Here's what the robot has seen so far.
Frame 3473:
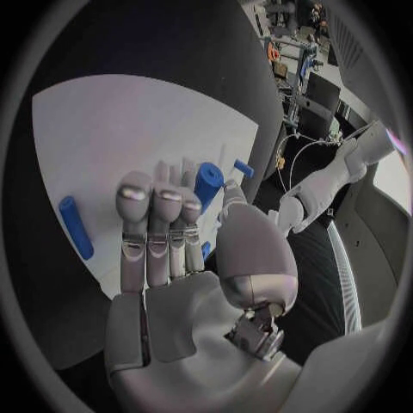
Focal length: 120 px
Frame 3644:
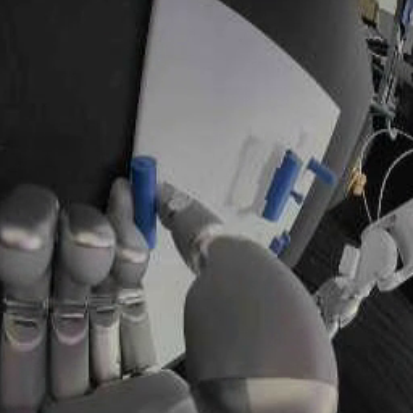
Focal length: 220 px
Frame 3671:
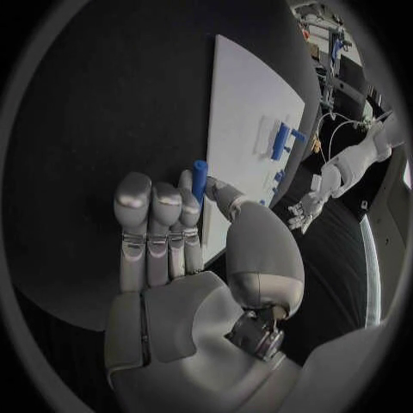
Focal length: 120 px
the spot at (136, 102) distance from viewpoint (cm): 7.0
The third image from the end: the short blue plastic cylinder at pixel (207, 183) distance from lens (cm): 14.0
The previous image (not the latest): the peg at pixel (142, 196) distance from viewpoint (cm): 11.6
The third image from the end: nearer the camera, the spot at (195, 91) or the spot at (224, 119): spot at (195, 91)
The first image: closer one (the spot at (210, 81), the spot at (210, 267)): spot at (210, 81)
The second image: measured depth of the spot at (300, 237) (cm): 62.9
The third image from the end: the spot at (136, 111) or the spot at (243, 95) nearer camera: spot at (136, 111)
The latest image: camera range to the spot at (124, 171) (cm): 9.4
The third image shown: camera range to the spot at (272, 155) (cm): 20.6
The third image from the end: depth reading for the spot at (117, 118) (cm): 6.8
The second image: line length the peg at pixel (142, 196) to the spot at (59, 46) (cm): 7.4
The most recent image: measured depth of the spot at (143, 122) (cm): 8.3
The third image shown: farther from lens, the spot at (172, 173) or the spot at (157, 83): spot at (172, 173)
